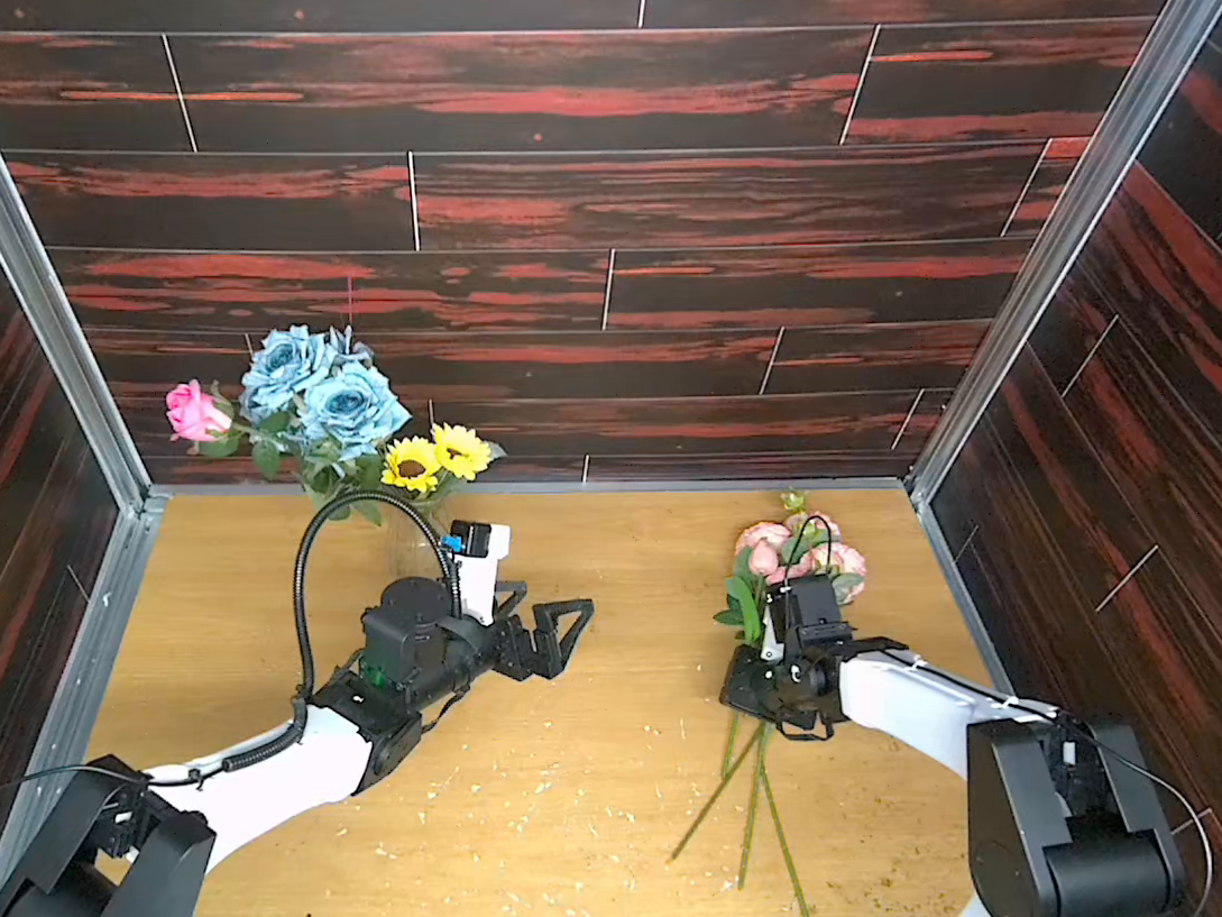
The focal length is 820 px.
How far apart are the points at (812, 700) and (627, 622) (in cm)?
36.3
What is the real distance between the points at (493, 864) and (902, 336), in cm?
82.0
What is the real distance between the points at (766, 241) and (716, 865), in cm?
70.0
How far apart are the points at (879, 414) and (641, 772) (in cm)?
63.1
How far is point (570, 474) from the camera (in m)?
1.24
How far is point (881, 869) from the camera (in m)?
0.88
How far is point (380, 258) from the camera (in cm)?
95.8
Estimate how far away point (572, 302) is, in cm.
100.6
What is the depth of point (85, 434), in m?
1.14
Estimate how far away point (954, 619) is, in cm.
108.2
